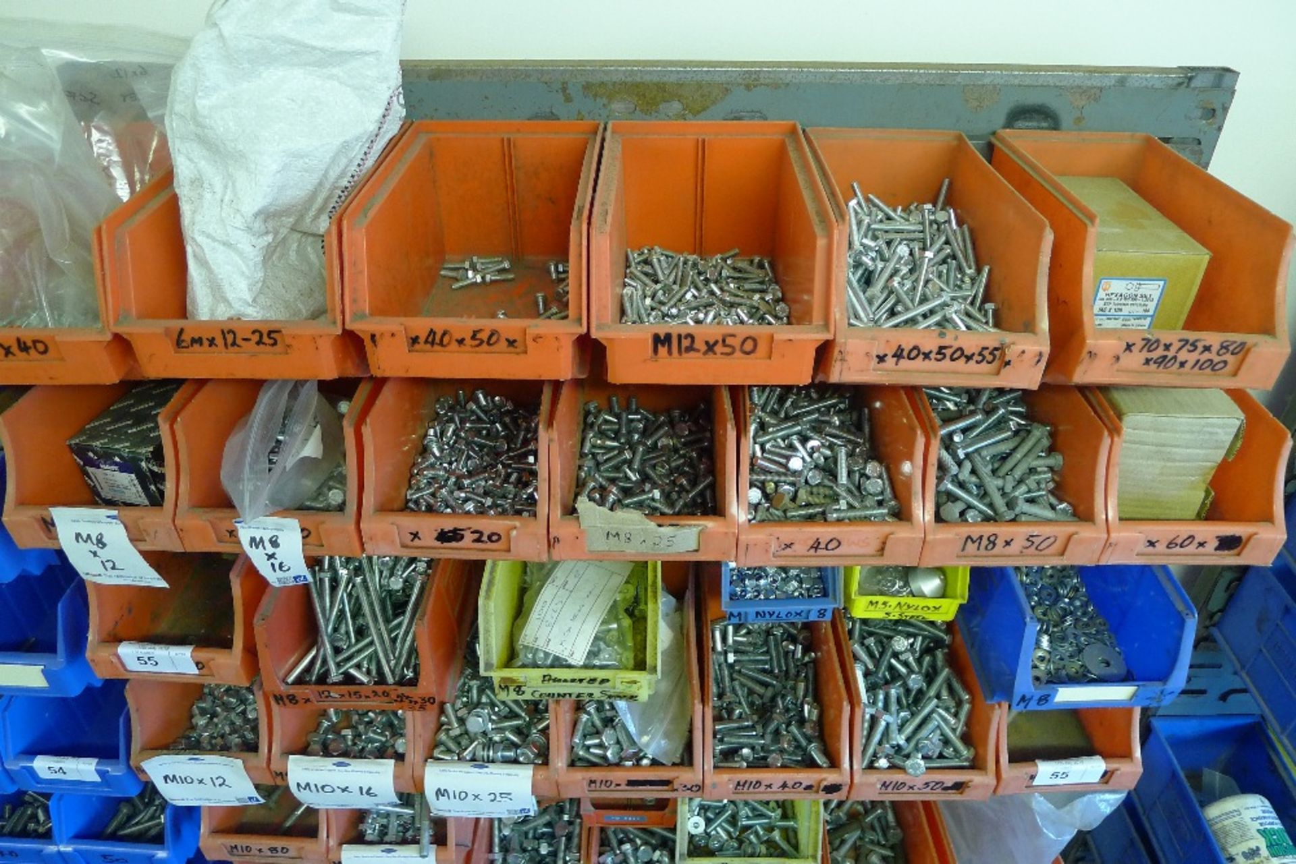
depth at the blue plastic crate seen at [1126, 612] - 659 millimetres
